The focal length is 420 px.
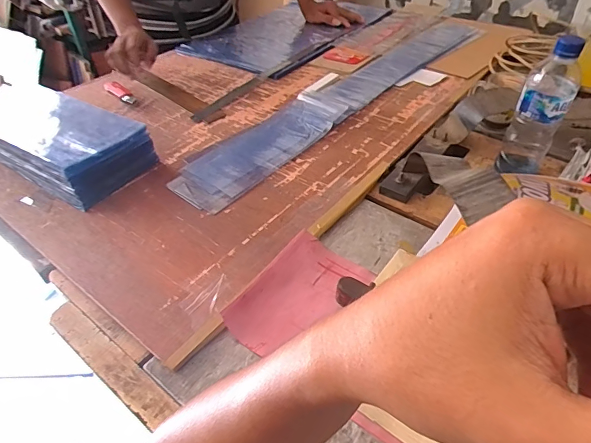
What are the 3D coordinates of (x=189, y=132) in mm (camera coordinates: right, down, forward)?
(-212, -178, 833)

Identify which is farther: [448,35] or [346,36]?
[448,35]

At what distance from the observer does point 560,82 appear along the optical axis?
1.955 feet

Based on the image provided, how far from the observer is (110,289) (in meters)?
0.547

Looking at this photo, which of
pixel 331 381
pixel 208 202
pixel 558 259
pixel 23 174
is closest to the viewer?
pixel 558 259

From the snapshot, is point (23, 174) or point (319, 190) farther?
point (23, 174)

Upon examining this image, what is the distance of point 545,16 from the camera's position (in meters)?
1.414

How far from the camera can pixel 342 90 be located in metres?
0.912

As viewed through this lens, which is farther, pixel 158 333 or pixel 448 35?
pixel 448 35

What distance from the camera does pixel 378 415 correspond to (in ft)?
1.391

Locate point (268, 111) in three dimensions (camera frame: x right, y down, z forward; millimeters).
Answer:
(-57, -234, 890)

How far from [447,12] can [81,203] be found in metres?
1.536

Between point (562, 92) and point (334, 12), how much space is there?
82.5cm

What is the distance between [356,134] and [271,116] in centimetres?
19.0

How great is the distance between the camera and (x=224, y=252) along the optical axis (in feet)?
1.907

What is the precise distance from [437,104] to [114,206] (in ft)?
2.149

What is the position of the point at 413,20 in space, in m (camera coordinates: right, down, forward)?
(0.376, -0.638, 1.332)

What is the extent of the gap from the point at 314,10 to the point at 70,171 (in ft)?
3.096

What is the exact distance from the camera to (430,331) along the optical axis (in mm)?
140

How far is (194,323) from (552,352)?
425 mm

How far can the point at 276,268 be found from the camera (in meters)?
0.547

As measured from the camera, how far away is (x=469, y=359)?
13.1 centimetres

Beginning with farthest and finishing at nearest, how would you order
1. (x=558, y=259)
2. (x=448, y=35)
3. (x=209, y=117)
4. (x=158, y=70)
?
(x=448, y=35) > (x=158, y=70) > (x=209, y=117) > (x=558, y=259)
